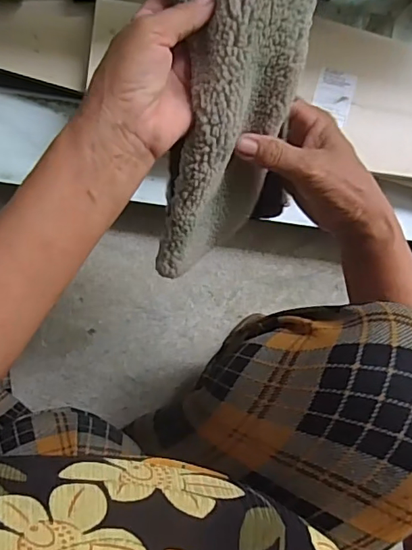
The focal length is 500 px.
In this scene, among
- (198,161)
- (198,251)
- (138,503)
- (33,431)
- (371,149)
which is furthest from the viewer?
(371,149)

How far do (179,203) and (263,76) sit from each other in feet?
0.315

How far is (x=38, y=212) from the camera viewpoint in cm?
28.0

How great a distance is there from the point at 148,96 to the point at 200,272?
360 millimetres

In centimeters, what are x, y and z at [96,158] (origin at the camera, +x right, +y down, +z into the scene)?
(-6.4, -6.7, 28.5)

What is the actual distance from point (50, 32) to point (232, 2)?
0.273 meters

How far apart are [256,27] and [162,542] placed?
27.8 cm

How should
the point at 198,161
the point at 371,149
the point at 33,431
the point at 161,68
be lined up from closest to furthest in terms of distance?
the point at 161,68 < the point at 198,161 < the point at 33,431 < the point at 371,149

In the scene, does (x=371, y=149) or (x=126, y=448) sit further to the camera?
(x=371, y=149)

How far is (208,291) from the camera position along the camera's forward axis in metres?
0.637

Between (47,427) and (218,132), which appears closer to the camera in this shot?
(218,132)

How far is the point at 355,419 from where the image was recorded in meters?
0.251

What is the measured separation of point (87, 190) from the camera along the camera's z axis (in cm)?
28.8

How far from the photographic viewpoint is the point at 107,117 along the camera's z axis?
0.920 ft

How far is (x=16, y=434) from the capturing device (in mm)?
354

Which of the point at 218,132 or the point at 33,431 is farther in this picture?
the point at 33,431

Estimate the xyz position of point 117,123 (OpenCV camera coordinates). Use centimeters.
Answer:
(-5.1, -8.6, 28.3)

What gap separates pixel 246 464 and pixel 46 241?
174 mm

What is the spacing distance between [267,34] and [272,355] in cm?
18.9

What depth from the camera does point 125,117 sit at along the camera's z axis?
28.3cm

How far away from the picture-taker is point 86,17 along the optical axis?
488mm

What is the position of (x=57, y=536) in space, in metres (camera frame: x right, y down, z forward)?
(-0.063, 0.111, 0.206)

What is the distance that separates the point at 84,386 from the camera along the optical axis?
2.051 ft
